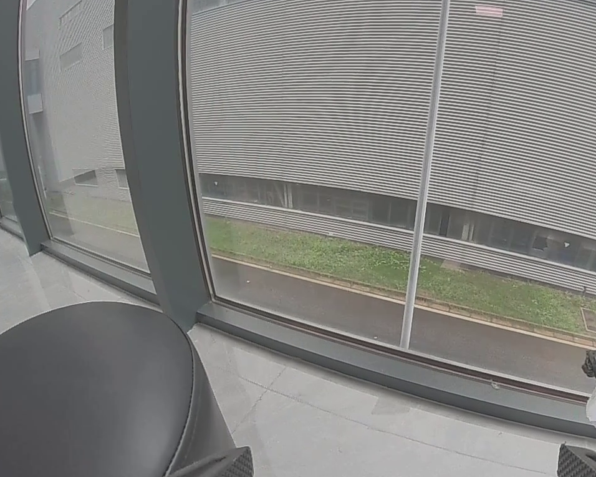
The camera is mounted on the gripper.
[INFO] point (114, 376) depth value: 188 mm
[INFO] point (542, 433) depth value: 381 mm
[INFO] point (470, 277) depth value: 465 mm
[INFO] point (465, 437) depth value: 417 mm
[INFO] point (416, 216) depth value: 485 mm
